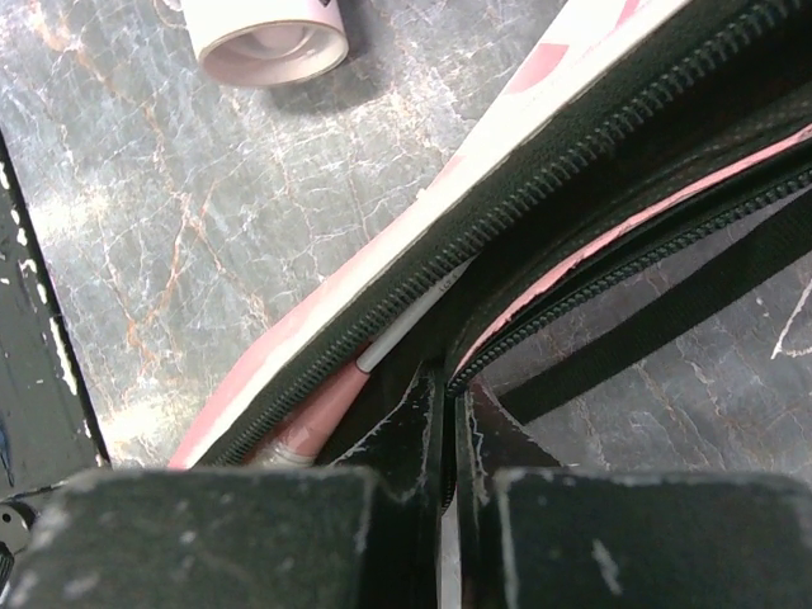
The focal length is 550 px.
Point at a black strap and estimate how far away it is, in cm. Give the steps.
Pixel: (778, 237)
Opposite edges: (741, 240), (765, 279)
Size in pixels = √((765 - 741)² + (279 - 240)²) = 46 px
Real size ≈ 2.2 cm
Distance = focal length · real size / size in pixels = 550 · 2.2 / 46 = 26.3 cm
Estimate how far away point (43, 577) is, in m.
0.03
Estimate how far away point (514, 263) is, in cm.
11.1
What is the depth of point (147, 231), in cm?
30.2
